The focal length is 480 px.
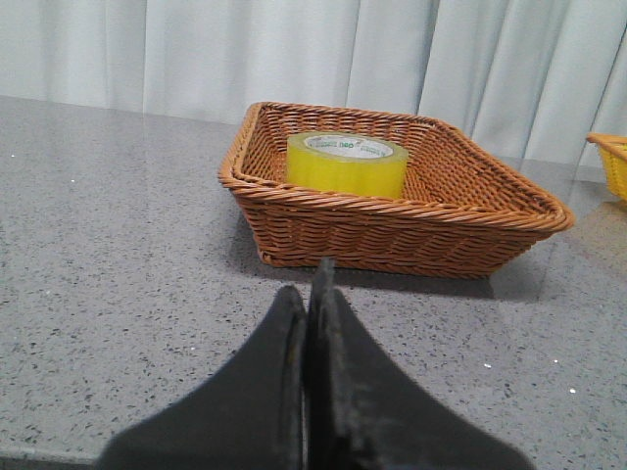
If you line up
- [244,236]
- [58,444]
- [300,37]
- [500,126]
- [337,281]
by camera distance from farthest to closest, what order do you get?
[500,126]
[300,37]
[244,236]
[337,281]
[58,444]

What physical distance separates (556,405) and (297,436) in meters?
0.223

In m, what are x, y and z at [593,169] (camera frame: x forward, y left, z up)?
(0.776, -0.447, 0.070)

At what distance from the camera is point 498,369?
26.5 cm

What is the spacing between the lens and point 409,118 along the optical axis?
0.605 metres

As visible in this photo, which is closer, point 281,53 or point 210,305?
point 210,305

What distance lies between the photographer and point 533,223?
304mm

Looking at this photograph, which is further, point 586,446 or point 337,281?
point 337,281

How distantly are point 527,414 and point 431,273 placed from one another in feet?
0.421

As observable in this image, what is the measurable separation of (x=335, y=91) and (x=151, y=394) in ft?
2.001

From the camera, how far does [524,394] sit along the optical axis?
24.9 cm

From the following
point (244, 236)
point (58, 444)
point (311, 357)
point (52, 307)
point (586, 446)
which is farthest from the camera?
point (244, 236)

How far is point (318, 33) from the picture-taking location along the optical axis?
72.3 centimetres

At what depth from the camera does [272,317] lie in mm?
103

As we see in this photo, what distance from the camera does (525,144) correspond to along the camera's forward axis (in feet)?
2.622

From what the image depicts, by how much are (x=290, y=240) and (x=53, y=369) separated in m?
0.151

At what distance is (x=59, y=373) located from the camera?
0.735ft

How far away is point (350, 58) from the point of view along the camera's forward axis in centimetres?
73.2

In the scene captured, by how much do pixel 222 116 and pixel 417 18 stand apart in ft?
1.091

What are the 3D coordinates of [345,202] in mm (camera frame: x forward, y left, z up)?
(291, -19, 7)

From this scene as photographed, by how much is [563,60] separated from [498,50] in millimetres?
106

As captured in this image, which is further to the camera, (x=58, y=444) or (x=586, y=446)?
(x=586, y=446)

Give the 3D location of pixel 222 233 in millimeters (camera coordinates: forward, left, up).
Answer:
(381, 73, -16)
